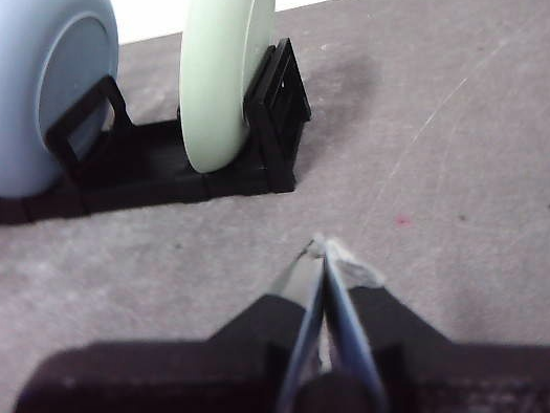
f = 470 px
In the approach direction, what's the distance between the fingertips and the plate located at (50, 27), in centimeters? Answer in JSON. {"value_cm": 22.8}
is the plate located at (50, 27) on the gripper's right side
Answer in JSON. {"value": false}
